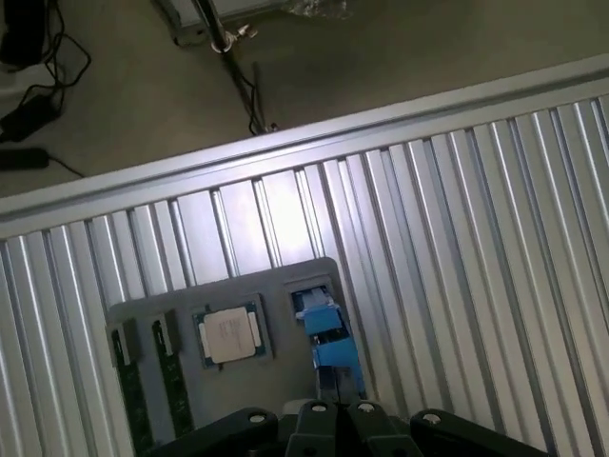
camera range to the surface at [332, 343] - 0.173 m.
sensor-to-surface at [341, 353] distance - 0.172 m.
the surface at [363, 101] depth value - 1.177 m.
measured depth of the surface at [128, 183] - 0.339 m.
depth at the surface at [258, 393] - 0.322 m.
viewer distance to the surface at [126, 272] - 0.336 m.
